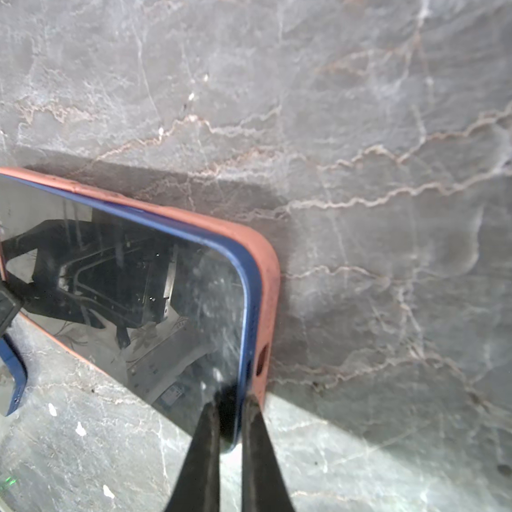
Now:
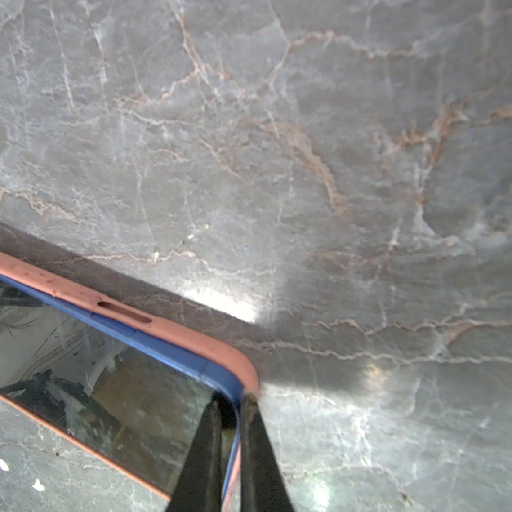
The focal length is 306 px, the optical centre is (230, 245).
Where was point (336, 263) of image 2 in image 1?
[352, 70]
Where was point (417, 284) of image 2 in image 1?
[461, 64]
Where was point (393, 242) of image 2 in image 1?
[423, 13]
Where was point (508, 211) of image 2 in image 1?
out of view
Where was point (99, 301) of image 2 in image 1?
[113, 195]
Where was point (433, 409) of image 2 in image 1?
[506, 253]
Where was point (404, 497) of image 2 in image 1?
[475, 399]
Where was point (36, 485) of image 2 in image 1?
[78, 429]
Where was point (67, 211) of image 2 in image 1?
[82, 110]
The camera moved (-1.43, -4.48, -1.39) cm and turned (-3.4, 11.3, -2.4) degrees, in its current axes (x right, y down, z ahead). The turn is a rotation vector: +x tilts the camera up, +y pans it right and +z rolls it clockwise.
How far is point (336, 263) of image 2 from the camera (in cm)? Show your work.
Match in image 1: (352, 70)
Lens distortion: small, but non-square pixels can throw off triangulation
Depth ≈ 8.5 cm
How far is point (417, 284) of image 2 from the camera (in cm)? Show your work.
Match in image 1: (461, 64)
Lens distortion: small, but non-square pixels can throw off triangulation
Depth ≈ 8.0 cm
